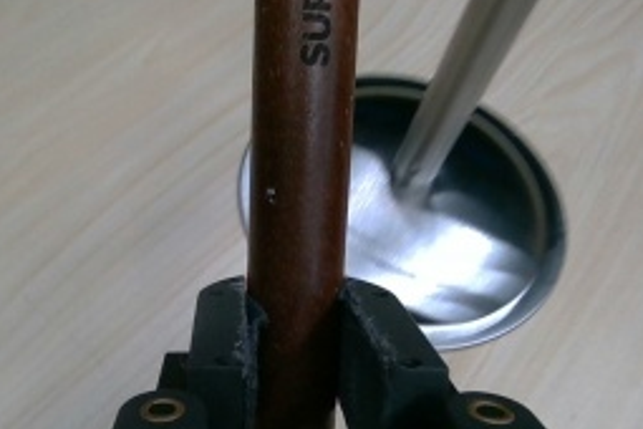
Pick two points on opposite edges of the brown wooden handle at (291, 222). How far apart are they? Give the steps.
Actual span: about 1.6 cm
Opposite edges: (251, 221), (344, 224)
Span in the image = sqrt((344 - 251)^2 + (224 - 221)^2) = 93 px
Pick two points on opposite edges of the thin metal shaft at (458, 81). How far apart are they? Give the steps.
Actual span: about 1.8 cm
Opposite edges: (437, 69), (481, 94)
Span in the image = sqrt((481 - 437)^2 + (94 - 69)^2) = 51 px
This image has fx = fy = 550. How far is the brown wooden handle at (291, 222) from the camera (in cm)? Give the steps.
Distance from the camera = focal length * actual span / span in the image = 550 * 1.6 / 93 = 9.5 cm
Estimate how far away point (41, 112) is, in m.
0.259
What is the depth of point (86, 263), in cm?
22.5
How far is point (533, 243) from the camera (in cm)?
24.3
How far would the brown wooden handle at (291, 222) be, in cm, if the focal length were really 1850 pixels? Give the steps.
Distance from the camera = focal length * actual span / span in the image = 1850 * 1.6 / 93 = 31.8 cm
